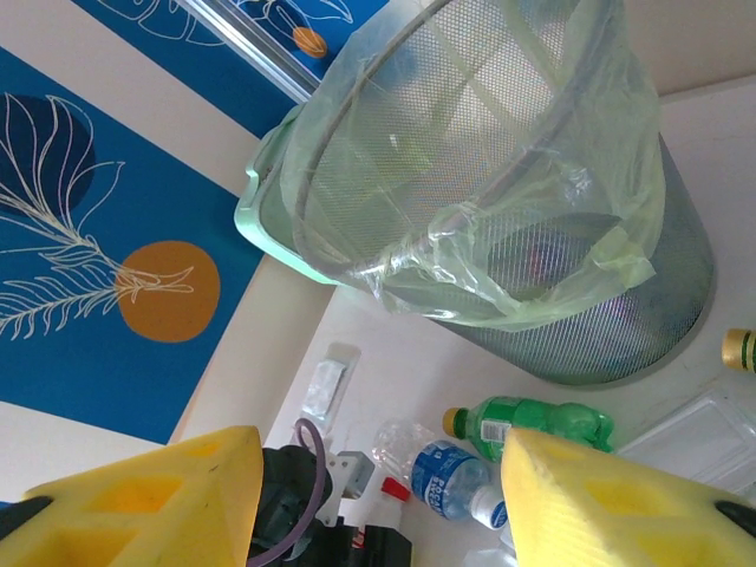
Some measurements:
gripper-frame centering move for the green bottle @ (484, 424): 95 millimetres to the right, 231 millimetres down
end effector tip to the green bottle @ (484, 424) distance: 353 millimetres
